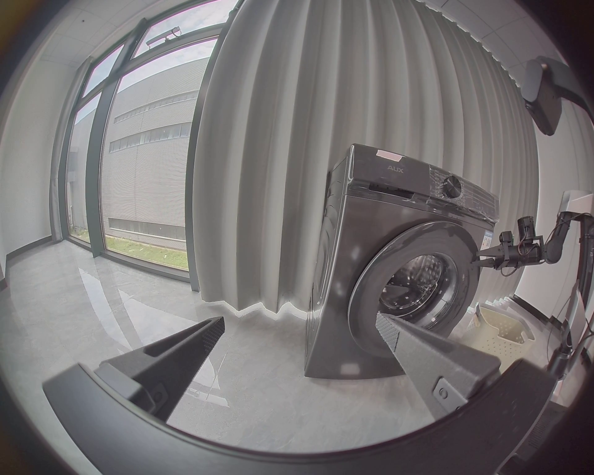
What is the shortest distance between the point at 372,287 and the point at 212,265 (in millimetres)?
811

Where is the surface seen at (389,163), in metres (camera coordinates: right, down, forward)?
(0.218, -0.173, 0.323)

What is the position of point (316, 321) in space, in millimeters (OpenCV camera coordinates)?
(69, 290, 514)

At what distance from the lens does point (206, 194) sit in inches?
28.78

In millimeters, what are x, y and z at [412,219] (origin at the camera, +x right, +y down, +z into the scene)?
(293, -45, 350)

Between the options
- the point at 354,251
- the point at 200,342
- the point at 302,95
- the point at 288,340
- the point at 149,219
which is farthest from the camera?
the point at 149,219

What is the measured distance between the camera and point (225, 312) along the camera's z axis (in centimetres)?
86.8

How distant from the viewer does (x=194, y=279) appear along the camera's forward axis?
941mm

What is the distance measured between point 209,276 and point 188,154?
2.360 feet

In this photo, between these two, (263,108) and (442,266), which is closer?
(442,266)

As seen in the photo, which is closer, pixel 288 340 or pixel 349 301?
pixel 349 301

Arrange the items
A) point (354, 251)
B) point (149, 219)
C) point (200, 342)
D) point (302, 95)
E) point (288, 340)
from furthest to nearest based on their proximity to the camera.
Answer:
point (149, 219), point (288, 340), point (302, 95), point (354, 251), point (200, 342)

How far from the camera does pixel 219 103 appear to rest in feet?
1.991

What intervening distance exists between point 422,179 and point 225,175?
0.777m

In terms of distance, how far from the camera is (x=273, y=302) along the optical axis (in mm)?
893

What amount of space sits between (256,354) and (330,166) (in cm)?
93.3

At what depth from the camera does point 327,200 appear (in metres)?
0.702

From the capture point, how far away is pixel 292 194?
0.737 metres

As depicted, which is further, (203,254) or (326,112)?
(203,254)

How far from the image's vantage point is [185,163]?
2.938ft

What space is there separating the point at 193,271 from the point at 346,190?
1024mm

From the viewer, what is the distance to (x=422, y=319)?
45.4 cm

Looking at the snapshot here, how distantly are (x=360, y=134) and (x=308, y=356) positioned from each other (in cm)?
102.1
